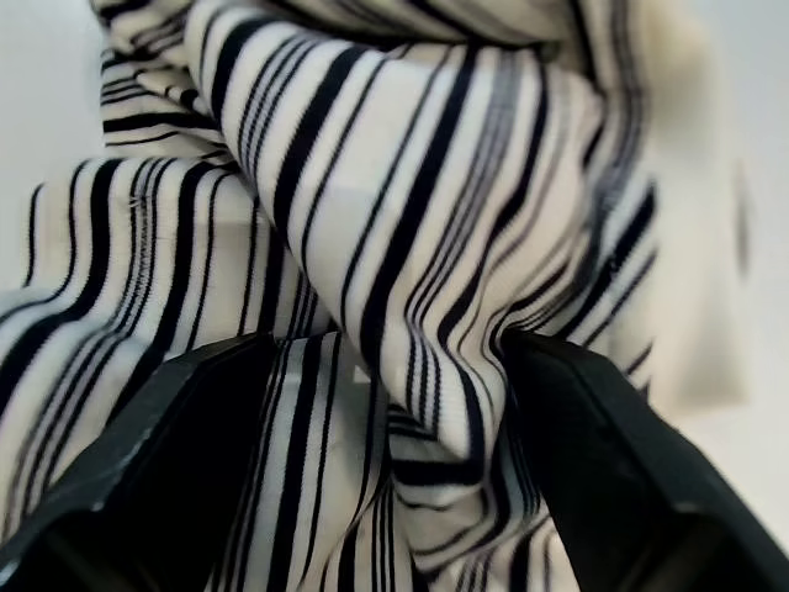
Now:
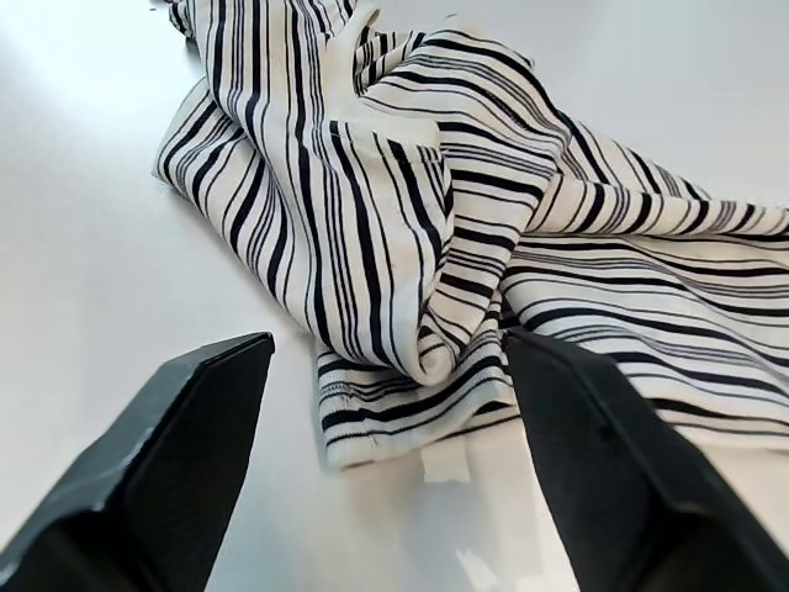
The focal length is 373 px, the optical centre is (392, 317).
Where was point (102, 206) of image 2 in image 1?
out of view
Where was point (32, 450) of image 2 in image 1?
out of view
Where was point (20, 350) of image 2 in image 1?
out of view
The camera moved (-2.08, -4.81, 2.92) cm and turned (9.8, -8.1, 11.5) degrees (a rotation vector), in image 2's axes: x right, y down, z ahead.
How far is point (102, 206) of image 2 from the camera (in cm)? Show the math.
In image 1: out of view, so can't triangulate
Depth by eye ≈ 17.5 cm
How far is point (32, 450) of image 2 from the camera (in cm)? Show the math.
In image 1: out of view, so can't triangulate
Depth by eye ≈ 11.9 cm
